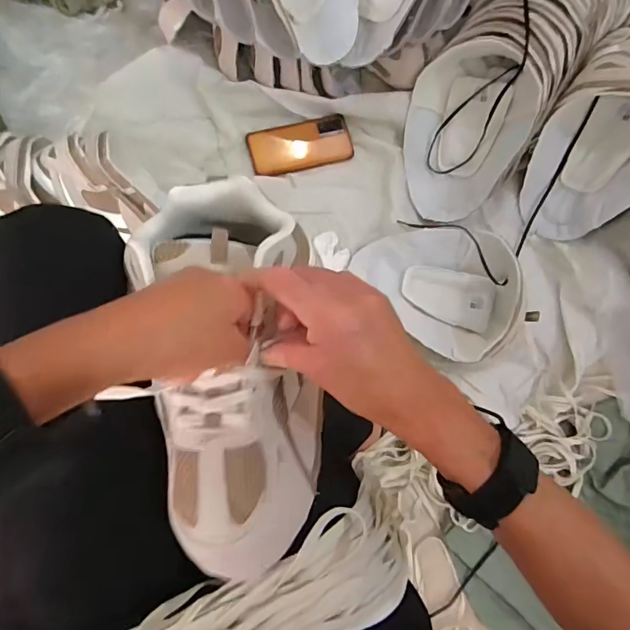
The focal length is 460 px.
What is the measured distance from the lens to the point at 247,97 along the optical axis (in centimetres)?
70.8

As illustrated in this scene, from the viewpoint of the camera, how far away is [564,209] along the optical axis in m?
0.75

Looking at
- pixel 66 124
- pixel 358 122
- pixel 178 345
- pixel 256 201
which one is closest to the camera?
pixel 178 345

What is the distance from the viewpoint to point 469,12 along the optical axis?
2.322 feet

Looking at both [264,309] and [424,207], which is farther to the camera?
[424,207]

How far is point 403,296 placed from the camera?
2.359 ft

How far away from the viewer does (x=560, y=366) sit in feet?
2.40

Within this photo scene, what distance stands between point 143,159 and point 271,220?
469 mm

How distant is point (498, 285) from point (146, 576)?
0.62 meters

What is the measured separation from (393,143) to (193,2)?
1.148 feet

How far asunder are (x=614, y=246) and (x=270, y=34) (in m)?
0.60

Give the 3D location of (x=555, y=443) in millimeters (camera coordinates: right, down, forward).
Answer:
(361, 192, 693)

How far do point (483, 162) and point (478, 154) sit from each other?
16 millimetres

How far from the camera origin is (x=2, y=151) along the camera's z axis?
1.793ft

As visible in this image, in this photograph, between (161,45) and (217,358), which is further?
(161,45)

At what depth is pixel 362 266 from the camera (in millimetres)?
718

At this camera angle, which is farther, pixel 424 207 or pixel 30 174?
pixel 424 207

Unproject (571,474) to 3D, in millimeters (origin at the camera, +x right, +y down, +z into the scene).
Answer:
(385, 239, 695)

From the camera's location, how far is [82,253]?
13.00 inches

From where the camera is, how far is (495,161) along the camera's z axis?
69.6 cm

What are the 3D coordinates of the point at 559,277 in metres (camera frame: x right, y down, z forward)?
(0.392, -0.060, 0.739)

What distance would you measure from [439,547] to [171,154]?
0.73 meters

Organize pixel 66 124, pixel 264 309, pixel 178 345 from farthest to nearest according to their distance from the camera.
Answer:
pixel 66 124, pixel 264 309, pixel 178 345
